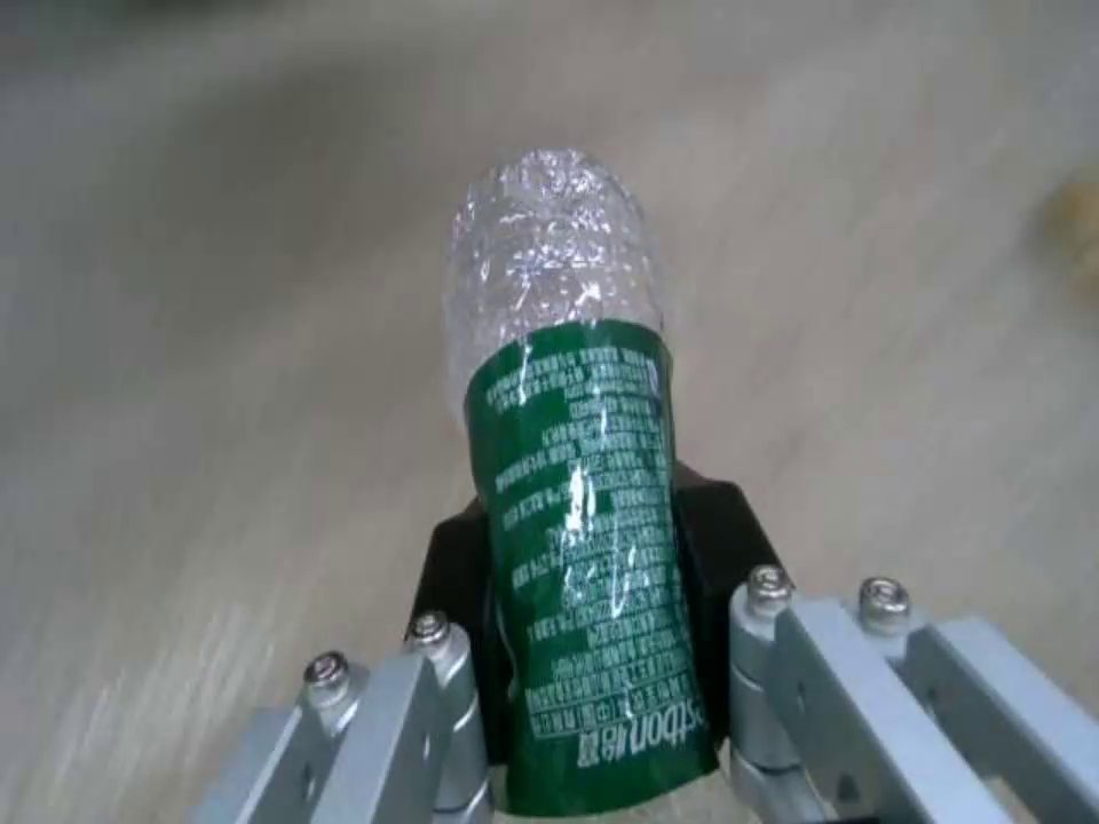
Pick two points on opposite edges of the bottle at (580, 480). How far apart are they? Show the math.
Actual size: about 3.6 cm
Opposite edges: (477, 492), (671, 470)
Size in the image = sqrt((671 - 477)^2 + (492 - 470)^2) = 195 px
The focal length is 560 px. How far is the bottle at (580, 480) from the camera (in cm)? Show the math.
Distance from the camera = focal length * actual size / size in the image = 560 * 3.6 / 195 = 10.3 cm
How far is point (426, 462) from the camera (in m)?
0.327
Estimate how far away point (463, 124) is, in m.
0.473
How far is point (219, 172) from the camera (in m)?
0.425
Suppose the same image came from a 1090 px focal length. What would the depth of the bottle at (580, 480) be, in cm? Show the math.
Distance from the camera = focal length * actual size / size in the image = 1090 * 3.6 / 195 = 20.1 cm
